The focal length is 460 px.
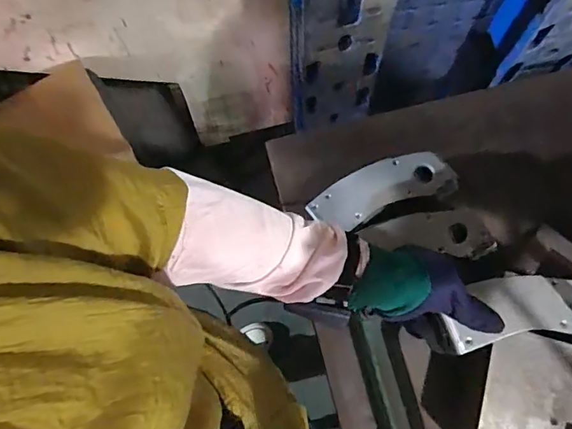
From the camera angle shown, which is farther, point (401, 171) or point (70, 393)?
point (401, 171)

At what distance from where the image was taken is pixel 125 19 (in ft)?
2.769

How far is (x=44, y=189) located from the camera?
0.274 metres

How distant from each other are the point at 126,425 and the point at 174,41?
0.848m

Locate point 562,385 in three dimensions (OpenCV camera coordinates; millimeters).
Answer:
(273, 168, 439)

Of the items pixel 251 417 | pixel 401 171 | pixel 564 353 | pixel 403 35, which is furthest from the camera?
pixel 403 35

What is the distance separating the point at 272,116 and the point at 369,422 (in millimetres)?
878

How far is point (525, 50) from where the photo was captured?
0.843 metres

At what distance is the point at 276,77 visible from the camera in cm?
111.3

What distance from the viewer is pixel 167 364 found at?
25.0 centimetres

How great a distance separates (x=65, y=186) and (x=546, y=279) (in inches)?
17.79

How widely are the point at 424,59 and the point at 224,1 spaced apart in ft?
1.546

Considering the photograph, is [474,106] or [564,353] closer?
[564,353]

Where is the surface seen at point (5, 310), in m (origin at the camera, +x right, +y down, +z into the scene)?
(-0.118, 0.040, 0.201)

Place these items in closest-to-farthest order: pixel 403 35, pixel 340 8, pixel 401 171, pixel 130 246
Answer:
pixel 130 246 < pixel 401 171 < pixel 340 8 < pixel 403 35

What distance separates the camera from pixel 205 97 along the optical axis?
113.5 centimetres

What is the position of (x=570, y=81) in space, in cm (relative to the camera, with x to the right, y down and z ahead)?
(43.7, -20.5, 68.5)

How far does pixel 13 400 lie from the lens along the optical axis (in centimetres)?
19.2

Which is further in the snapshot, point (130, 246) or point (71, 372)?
point (130, 246)

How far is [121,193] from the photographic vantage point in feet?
1.020

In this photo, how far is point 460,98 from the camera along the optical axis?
2.248 feet

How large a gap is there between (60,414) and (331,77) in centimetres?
74.1

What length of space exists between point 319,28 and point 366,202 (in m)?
0.301
